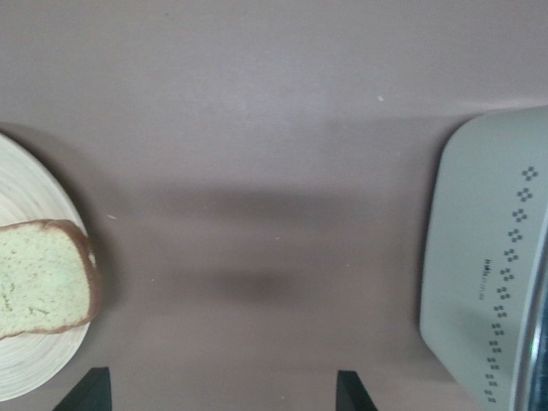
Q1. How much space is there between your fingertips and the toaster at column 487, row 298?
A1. 21.0 cm

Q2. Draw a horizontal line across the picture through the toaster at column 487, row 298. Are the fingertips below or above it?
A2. below

